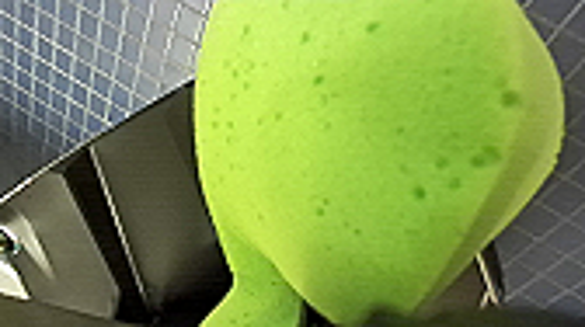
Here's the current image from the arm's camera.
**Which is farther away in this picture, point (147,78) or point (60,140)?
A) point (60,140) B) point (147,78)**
A

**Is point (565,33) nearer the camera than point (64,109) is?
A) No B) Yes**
B

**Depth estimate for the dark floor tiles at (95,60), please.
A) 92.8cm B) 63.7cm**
B

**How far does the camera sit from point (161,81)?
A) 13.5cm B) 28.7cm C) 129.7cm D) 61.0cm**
D

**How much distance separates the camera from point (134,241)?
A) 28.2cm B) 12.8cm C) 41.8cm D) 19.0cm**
C

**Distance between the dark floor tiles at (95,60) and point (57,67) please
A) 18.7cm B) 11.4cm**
B

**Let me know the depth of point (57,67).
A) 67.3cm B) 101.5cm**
A

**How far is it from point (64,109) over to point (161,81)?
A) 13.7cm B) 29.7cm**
B

